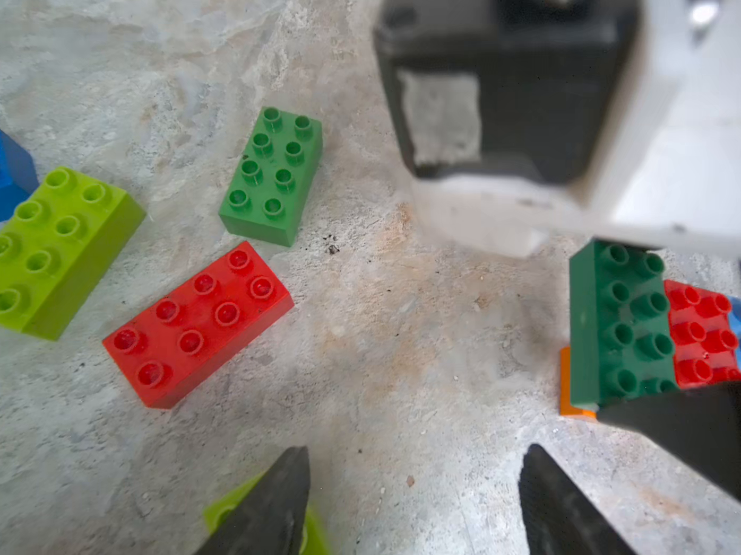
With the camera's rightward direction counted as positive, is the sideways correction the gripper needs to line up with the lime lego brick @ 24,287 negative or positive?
negative
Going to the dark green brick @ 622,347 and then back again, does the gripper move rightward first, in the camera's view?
yes
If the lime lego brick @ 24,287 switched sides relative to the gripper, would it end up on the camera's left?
no
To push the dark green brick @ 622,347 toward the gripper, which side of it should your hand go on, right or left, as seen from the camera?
right
